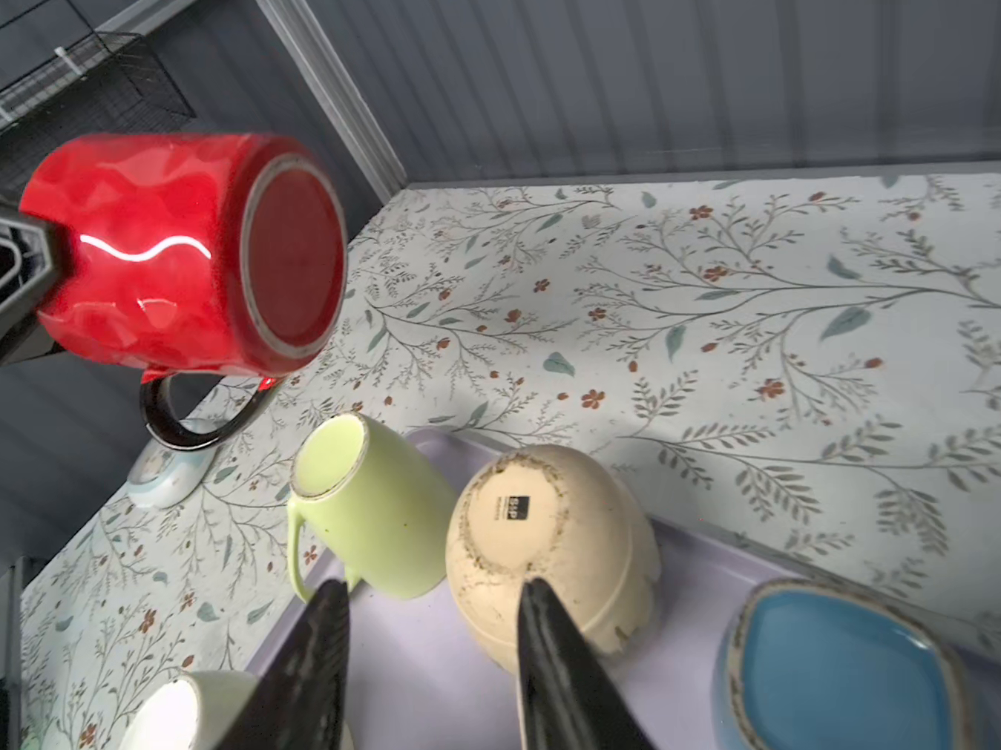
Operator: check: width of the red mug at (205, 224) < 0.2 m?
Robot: Yes.
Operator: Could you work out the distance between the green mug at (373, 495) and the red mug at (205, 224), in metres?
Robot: 0.18 m.
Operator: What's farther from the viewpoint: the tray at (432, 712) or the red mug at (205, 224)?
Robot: The tray.
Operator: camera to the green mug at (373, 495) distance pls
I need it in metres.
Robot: 0.28 m.
